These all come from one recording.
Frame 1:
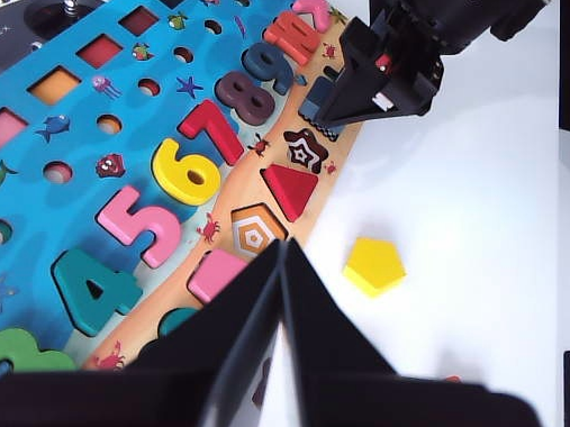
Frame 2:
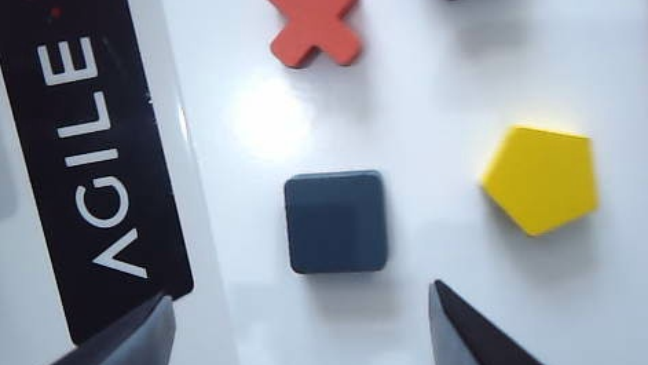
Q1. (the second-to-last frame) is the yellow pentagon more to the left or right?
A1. Right

